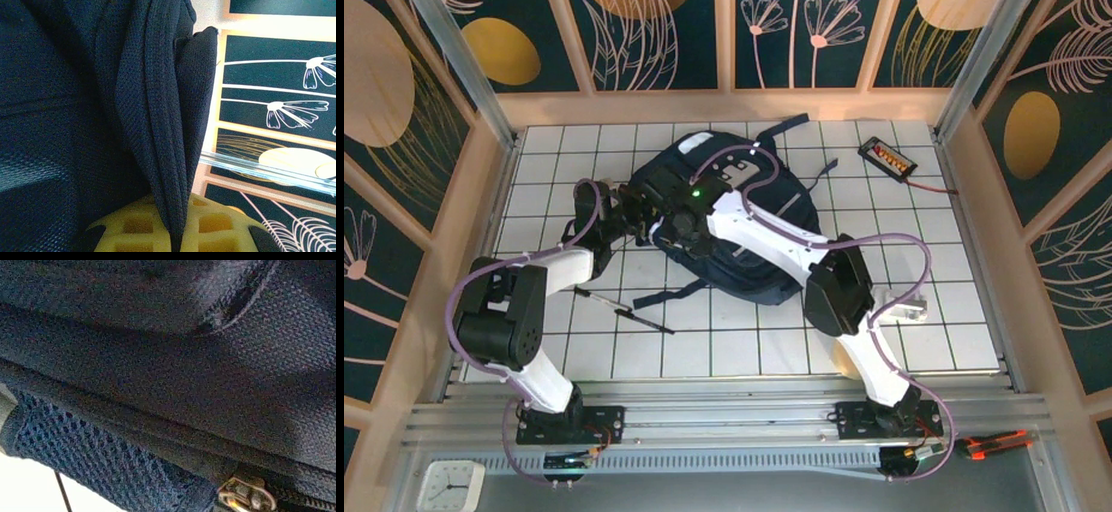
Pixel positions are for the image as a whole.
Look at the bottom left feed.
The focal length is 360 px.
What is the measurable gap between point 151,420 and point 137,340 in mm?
17

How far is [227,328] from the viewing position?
0.229 ft

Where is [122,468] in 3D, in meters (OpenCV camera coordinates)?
(-0.012, 0.023, 0.100)

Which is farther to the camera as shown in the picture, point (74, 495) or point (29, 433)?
point (74, 495)

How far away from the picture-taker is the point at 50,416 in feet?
0.324

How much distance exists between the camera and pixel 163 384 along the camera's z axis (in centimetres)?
7.5

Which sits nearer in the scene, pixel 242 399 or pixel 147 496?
pixel 242 399

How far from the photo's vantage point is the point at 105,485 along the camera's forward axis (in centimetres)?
10.6

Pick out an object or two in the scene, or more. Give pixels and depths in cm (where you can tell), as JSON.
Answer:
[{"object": "metal zip slider", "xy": [245, 500], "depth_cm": 8.0}, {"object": "mesh side pocket", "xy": [98, 460]}]

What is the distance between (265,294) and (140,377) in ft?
0.098

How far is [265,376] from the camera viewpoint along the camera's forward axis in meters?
0.071

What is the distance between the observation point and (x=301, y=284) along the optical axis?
0.216 ft

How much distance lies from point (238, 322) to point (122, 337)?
0.076ft

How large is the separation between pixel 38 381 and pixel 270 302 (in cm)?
5.0

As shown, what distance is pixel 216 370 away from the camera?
0.239 feet

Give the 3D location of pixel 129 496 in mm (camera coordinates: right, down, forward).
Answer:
(-11, 32, 105)

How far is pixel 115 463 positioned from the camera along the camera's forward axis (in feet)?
0.328

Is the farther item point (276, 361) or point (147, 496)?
point (147, 496)
